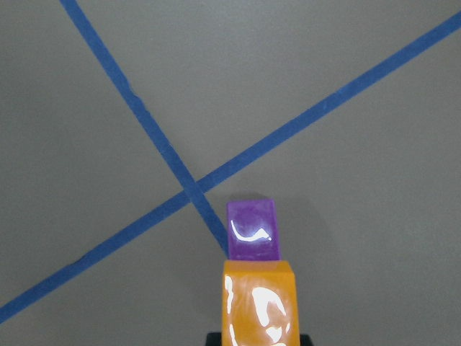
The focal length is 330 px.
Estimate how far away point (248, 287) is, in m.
0.145
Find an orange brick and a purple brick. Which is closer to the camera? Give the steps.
Orange brick: at (260, 304), depth ≈ 14.2 cm
Purple brick: at (252, 219), depth ≈ 20.7 cm
Compare the depths: 14.2 < 20.7
Closer to the camera: orange brick
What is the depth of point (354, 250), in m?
0.231
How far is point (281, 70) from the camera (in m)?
0.236
